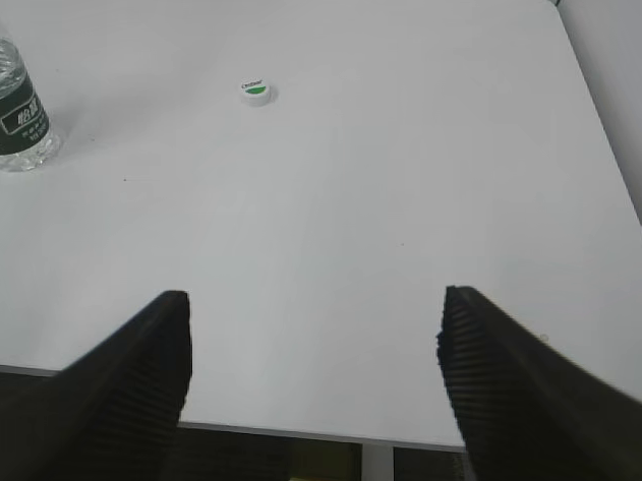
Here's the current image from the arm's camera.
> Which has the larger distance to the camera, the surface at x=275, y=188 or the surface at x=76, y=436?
The surface at x=275, y=188
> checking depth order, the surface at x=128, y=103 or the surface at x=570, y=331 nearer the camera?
The surface at x=570, y=331
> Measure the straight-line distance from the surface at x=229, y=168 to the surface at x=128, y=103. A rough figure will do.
13cm
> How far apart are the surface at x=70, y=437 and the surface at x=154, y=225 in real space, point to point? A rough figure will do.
36cm
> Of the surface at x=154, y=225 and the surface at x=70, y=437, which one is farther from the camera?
The surface at x=154, y=225
